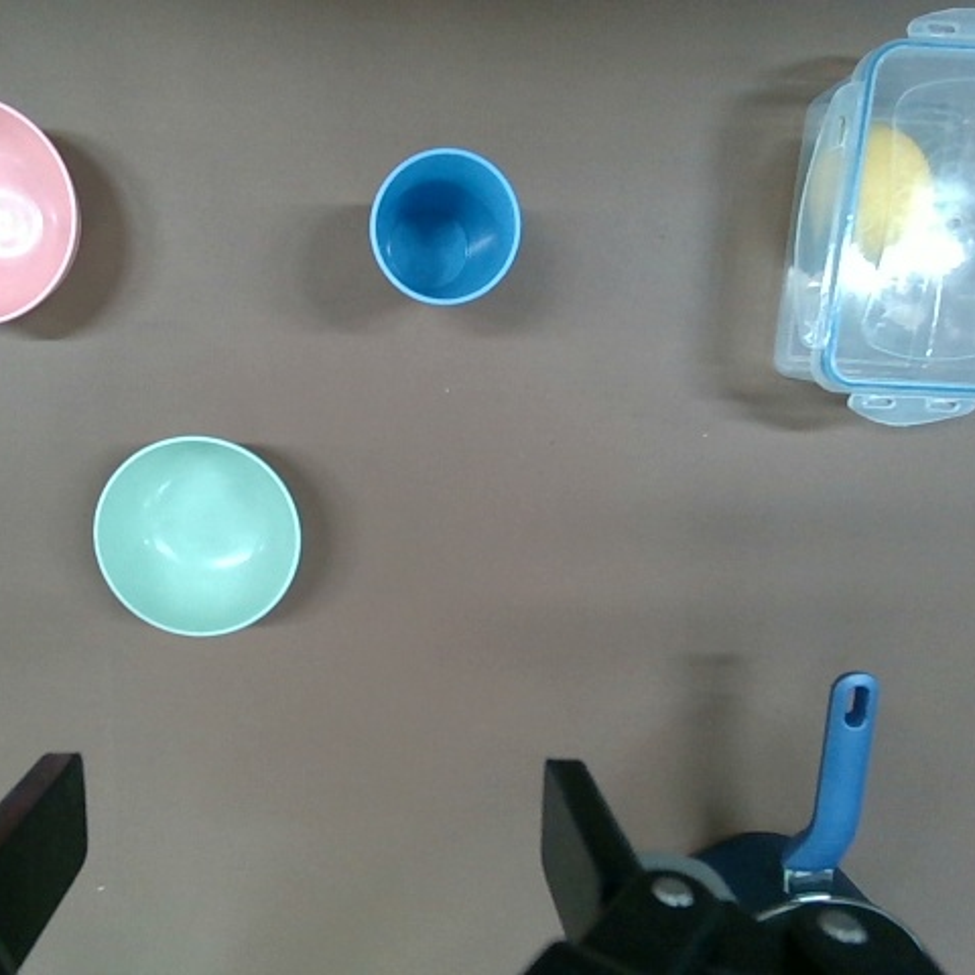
1. Which side should the cup seen at (445,214) be moved toward, right or left in this photo, to come in line with the gripper?
left
2. Is the cup seen at (445,214) found to the left or right of the green bowl seen at (198,523) in this wrist-cam image?
right
3. For the gripper to reach the cup seen at (445,214), is the correct image-space direction down or up?
up
4. Vertical direction only, in the image: which way is the cup seen at (445,214) from the green bowl seen at (198,523), up or down?
up
